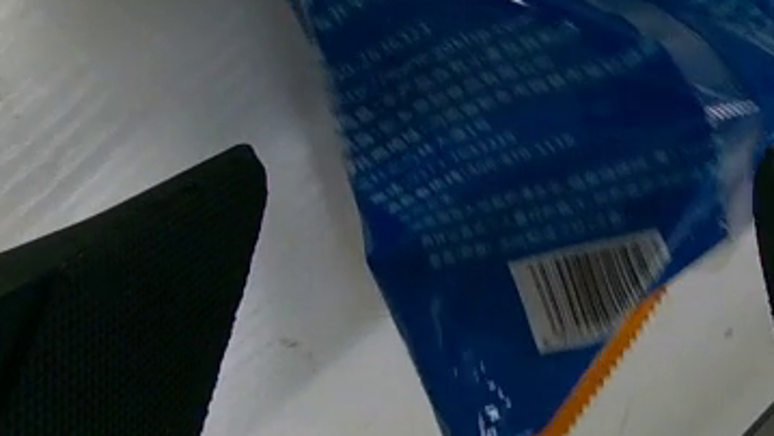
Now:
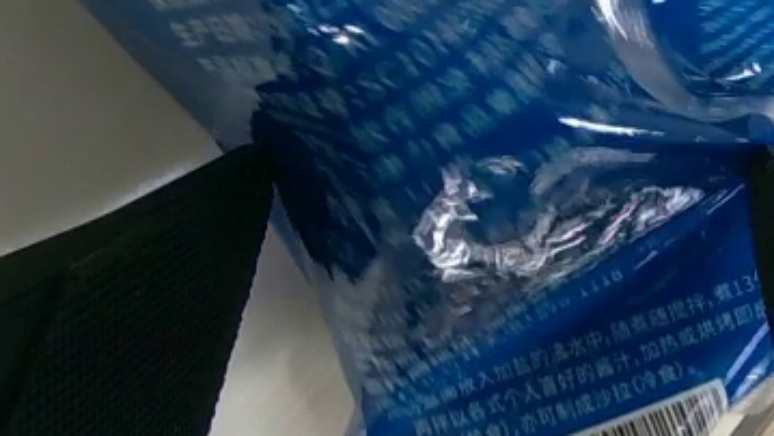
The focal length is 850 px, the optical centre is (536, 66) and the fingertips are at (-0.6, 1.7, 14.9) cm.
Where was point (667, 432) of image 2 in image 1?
[615, 270]
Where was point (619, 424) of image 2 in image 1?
[577, 254]
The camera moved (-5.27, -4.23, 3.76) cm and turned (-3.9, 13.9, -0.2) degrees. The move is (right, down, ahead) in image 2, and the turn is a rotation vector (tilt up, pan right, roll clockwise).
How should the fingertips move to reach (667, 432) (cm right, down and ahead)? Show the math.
In image 1: (615, 270)
Lens distortion: small
With the camera's turn undone = (615, 270) rotated by (3.9, -13.9, 0.2) degrees = (407, 211)
Disparity in x = 407 − 667 = -260 px
Pixels from centre = 407 − 536 = -129 px
Depth = (focal length × move right − pixels from centre × move ahead) / disparity = (850 × (-5.27) − (-129) × 3.76) / (-260) = (-4479.5 − (-485.04)) / (-260) = -3994.46 / (-260) = 15.4 cm
Right of the camera = (x − centre x) × depth / focal length = (667 − 536) × 15.4 / 850 = 2.4 cm
Down from the camera = (y − centre y) × depth / focal length = (432 − 66) × 15.4 / 850 = 6.6 cm
From the fingertips = (right, down, depth) − fingertips = (2.4, 6.6, 15.4) − (-0.6, 1.7, 14.9) = (3.0, 4.9, 0.5) cm
Would the fingertips close on that exact spot? no
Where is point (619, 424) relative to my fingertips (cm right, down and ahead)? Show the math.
In image 1: (577, 254)
Lens distortion: small
With the camera's turn undone = (577, 254) rotated by (3.9, -13.9, 0.2) degrees = (369, 196)
Disparity in x = 369 − 619 = -250 px
Pixels from centre = 369 − 536 = -167 px
Depth = (focal length × move right − pixels from centre × move ahead) / disparity = (850 × (-5.27) − (-167) × 3.76) / (-250) = (-4479.5 − (-627.92)) / (-250) = -3851.58 / (-250) = 15.4 cm
Right of the camera = (x − centre x) × depth / focal length = (619 − 536) × 15.4 / 850 = 1.5 cm
Down from the camera = (y − centre y) × depth / focal length = (424 − 66) × 15.4 / 850 = 6.5 cm
From the fingertips = (right, down, depth) − fingertips = (1.5, 6.5, 15.4) − (-0.6, 1.7, 14.9) = (2.1, 4.8, 0.5) cm
Would the fingertips close on that exact spot? no
